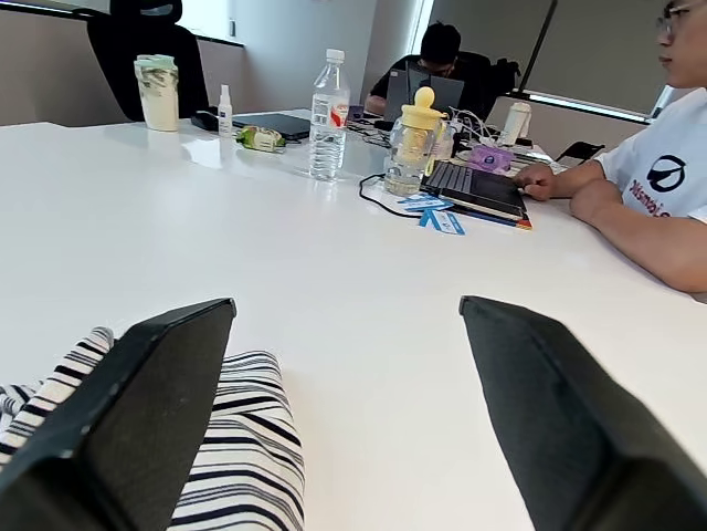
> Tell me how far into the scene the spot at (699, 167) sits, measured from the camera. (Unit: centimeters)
Approximately 58.4 cm.
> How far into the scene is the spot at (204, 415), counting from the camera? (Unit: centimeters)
Approximately 8.4 cm.
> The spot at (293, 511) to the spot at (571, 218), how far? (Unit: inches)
Approximately 32.8 in.
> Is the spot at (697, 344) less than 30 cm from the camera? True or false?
False.
